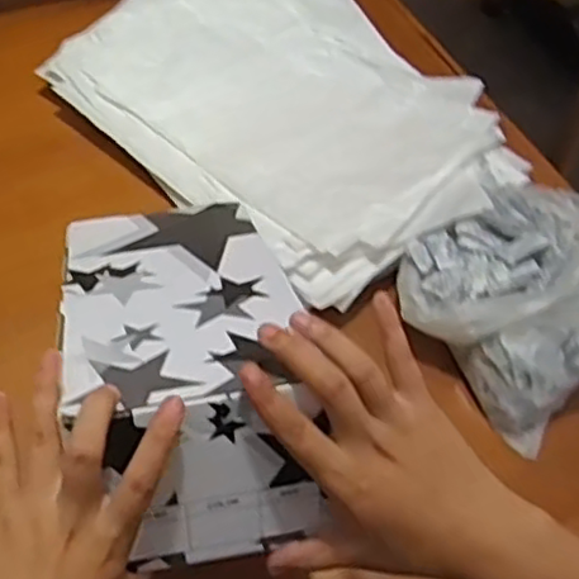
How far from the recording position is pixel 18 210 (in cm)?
72.5

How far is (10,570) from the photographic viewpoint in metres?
0.355

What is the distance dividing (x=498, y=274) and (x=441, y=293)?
0.049 meters

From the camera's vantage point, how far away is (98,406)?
1.192 ft

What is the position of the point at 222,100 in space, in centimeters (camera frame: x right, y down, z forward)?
(-7.1, -19.8, 78.1)

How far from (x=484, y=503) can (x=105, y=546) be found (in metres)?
0.179

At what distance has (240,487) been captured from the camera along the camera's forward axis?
0.408m

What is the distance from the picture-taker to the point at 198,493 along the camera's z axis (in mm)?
405

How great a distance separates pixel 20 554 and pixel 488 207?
488mm

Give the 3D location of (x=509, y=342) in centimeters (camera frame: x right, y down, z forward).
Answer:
(16.4, 3.7, 62.0)

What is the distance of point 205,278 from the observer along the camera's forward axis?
0.508m

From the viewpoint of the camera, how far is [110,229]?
590 millimetres

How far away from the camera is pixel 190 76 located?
0.792m

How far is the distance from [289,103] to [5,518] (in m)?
0.538

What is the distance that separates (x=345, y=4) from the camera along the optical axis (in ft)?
2.802

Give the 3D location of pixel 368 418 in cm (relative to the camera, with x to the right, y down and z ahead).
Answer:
(3.6, 6.1, 39.1)
